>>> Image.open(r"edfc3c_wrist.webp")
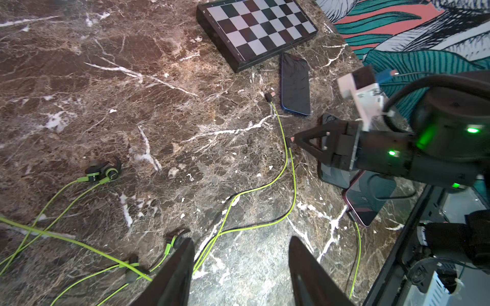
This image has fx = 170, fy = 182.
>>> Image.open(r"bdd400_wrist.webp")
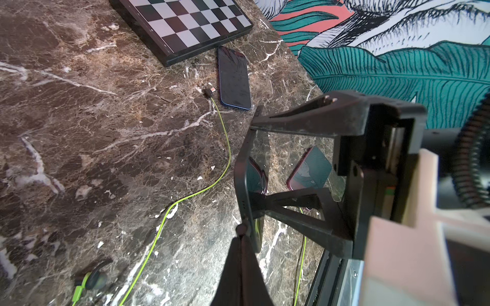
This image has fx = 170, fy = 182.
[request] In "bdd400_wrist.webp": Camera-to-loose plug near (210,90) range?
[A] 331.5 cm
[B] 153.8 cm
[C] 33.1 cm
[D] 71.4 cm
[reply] C
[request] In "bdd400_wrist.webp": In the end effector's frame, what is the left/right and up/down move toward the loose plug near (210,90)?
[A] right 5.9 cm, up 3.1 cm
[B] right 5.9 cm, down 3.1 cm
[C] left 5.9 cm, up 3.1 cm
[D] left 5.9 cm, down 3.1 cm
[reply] C
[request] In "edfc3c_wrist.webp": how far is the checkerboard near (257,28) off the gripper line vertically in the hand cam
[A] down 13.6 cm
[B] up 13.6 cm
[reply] B
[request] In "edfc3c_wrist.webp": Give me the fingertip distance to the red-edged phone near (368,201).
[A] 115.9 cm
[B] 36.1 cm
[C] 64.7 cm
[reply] B
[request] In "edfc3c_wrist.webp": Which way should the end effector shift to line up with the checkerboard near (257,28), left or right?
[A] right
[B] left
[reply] A
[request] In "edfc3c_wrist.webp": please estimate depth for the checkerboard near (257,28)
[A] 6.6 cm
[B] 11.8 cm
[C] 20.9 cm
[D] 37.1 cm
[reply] D
